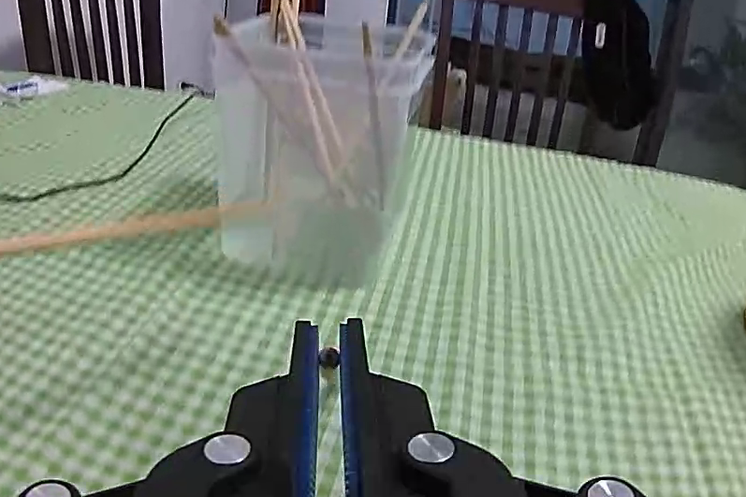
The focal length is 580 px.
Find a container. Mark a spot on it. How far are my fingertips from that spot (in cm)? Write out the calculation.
Where the fingertips would meet: pixel (332, 347), depth ≈ 12.9 cm
Container: pixel (314, 124), depth ≈ 38.5 cm
Forward = object depth - fingertip depth = 38.5 - 12.9 = 25.6 cm
Right of the fingertips ≈ -1.0 cm
Down from the fingertips ≈ -7.9 cm
Straight-line distance = √(forward² + right² + down²) = √(25.6² + (-1.0)² + (-7.9)²) = 26.8 cm
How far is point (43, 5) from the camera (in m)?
0.879
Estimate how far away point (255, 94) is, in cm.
38.8
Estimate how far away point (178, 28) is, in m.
1.761
